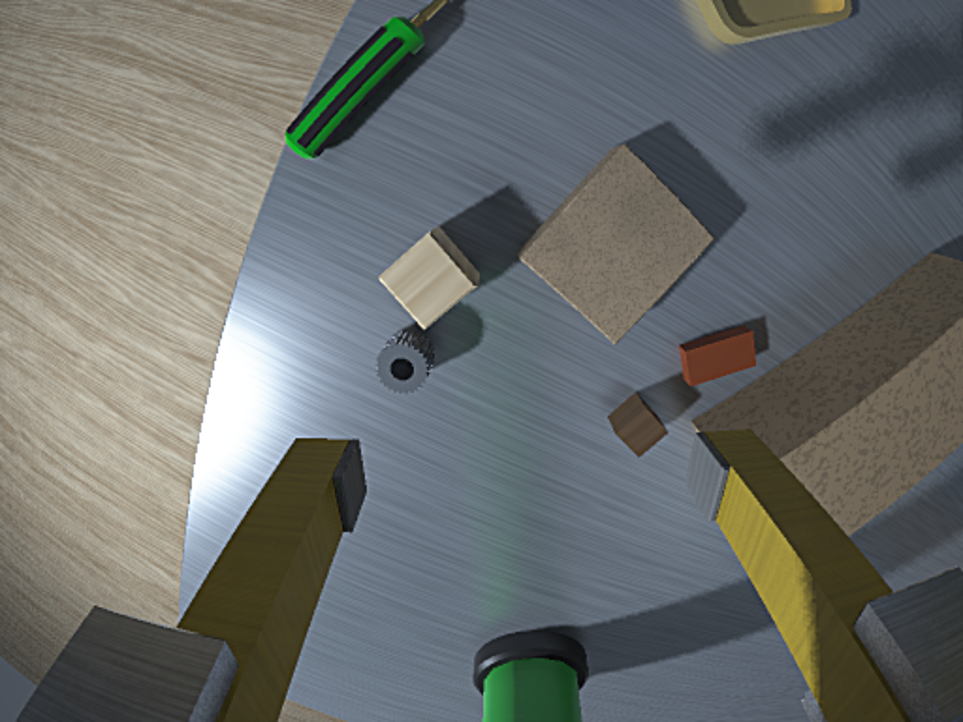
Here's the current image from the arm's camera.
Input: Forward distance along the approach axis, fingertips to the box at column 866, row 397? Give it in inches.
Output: 2.6 in
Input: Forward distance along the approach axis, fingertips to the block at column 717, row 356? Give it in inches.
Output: 4.9 in
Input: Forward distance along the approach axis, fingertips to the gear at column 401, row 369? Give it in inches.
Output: 5.0 in
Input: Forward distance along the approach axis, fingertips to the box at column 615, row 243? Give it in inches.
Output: 4.4 in
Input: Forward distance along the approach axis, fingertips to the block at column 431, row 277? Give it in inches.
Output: 4.2 in
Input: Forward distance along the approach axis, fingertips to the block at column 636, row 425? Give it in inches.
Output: 4.5 in
